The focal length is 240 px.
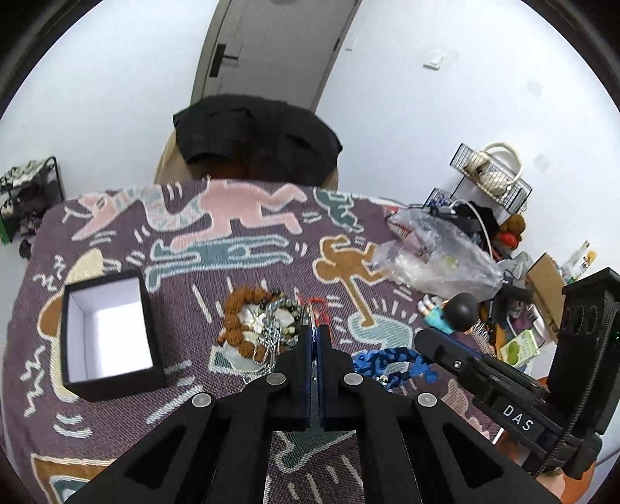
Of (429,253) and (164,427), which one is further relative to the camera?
(429,253)

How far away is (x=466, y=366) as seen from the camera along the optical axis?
114mm

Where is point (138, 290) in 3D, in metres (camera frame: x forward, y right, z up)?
(0.217, -0.196, -0.024)

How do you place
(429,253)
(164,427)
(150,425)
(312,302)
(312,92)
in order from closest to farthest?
(164,427)
(150,425)
(312,302)
(429,253)
(312,92)

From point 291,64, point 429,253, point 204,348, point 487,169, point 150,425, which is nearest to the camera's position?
point 150,425

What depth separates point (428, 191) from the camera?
2.897ft

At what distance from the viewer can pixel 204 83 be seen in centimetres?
100.5

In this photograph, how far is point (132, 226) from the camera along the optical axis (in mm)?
305

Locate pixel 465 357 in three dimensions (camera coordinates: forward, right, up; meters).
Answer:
(0.121, 0.098, -0.056)

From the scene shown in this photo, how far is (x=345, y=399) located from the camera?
7.3 cm

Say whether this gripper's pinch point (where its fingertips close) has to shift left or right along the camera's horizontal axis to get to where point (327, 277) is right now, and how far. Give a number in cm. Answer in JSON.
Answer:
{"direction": "right", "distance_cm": 2.4}

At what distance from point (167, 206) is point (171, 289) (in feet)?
0.59

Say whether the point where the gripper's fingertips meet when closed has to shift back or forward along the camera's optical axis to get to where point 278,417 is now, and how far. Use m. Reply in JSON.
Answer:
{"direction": "back", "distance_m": 0.064}

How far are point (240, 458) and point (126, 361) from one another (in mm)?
232

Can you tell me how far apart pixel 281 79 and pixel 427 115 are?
100.5cm

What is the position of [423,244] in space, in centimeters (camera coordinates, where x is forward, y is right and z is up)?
(43.6, 22.1, 5.0)

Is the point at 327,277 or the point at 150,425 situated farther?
the point at 327,277

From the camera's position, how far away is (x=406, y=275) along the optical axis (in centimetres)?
37.9

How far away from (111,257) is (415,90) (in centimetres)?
123.8

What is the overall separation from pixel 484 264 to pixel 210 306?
18.78 inches

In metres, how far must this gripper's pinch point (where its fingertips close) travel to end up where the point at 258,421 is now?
0.07

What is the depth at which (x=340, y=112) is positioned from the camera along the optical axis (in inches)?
49.69

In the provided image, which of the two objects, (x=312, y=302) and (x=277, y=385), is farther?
(x=312, y=302)

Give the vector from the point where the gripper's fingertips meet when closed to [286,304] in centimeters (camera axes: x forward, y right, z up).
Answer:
(15.8, -3.1, -0.8)

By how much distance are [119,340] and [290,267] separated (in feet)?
0.85

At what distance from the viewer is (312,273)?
0.37 metres

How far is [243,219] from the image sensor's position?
0.40 metres
